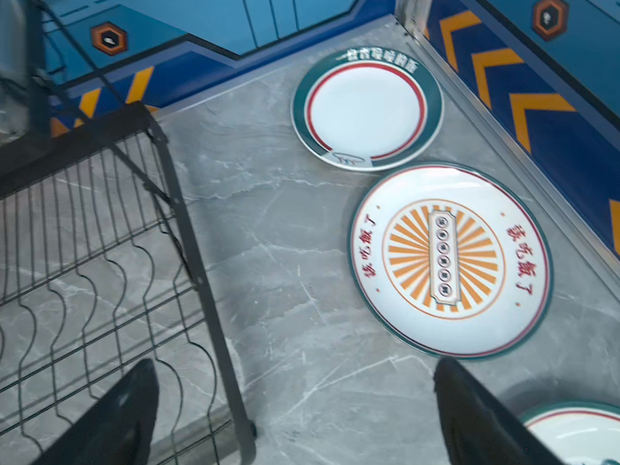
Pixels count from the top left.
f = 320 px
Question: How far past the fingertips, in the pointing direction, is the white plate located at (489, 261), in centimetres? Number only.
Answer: 21.9

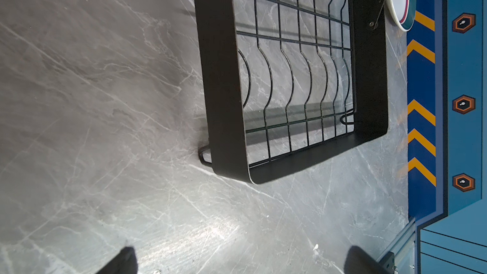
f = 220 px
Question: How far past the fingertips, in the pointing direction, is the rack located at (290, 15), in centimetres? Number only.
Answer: 25.7

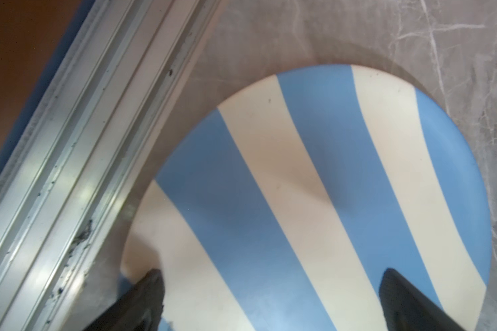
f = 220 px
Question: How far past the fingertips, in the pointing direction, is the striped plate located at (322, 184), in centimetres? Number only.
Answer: 3.3

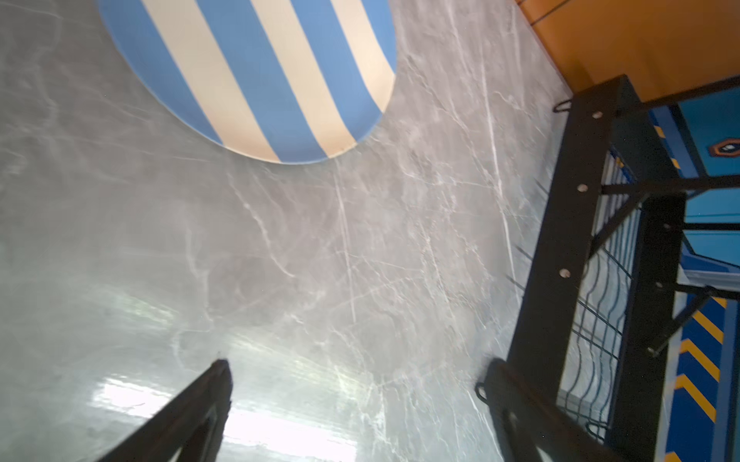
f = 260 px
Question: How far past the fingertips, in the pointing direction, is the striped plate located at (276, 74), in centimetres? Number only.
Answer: 15.5

